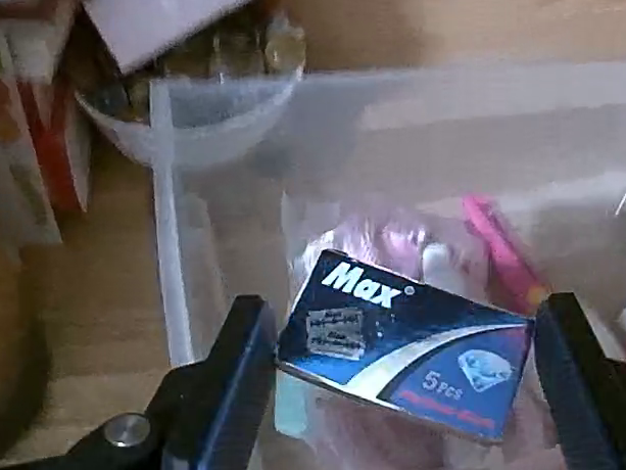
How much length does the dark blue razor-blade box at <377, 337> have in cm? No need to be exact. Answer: 5 cm
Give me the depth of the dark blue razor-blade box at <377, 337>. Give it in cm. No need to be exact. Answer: 12 cm
